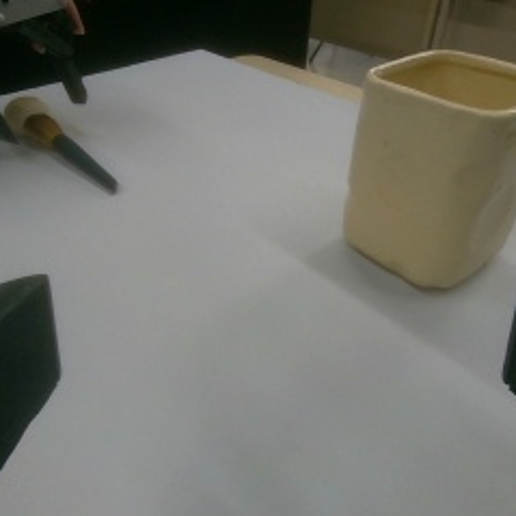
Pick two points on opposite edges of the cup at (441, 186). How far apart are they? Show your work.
Real size ≈ 13.4 cm
Edge pixels: (417, 283), (474, 57)
Size in the image = sqrt((474 - 417)^2 + (283 - 57)^2) = 233 px
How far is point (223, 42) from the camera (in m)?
0.976
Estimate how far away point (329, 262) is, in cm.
29.7
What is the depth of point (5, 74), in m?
0.677
